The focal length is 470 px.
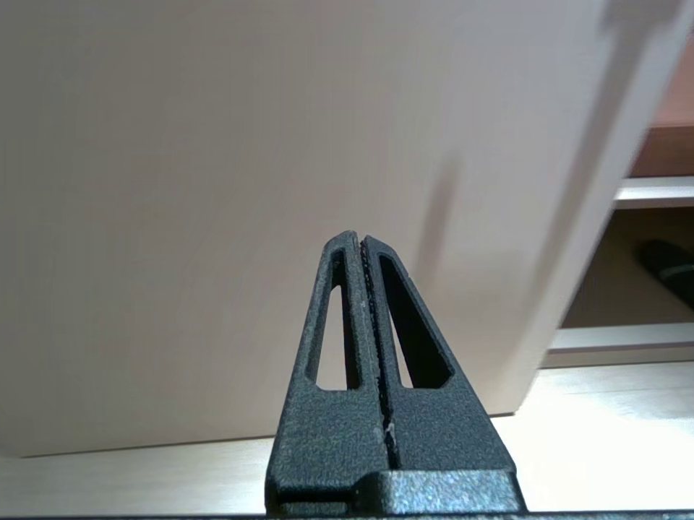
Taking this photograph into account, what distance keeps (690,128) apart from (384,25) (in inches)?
22.23

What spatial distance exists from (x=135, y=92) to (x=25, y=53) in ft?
0.32

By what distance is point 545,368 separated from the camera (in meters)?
1.01

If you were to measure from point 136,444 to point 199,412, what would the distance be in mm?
155

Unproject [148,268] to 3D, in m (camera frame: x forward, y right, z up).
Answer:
(0.579, -0.254, -0.012)

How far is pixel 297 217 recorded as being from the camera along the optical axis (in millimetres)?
566

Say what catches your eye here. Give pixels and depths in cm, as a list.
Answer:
- door (179,181): 51.2 cm

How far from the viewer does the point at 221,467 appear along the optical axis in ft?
2.68

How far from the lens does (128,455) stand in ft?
2.70

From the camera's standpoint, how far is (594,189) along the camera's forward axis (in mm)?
608

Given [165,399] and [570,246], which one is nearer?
[570,246]

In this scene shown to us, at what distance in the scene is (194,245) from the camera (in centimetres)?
56.9

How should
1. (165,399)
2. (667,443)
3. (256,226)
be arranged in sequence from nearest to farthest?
1. (256,226)
2. (165,399)
3. (667,443)

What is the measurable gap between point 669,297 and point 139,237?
1.13 metres

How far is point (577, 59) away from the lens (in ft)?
1.63

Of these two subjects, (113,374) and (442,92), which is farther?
(113,374)

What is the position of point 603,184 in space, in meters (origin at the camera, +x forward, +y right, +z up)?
(0.605, 0.318, 0.093)

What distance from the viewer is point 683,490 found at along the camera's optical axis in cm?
83.8
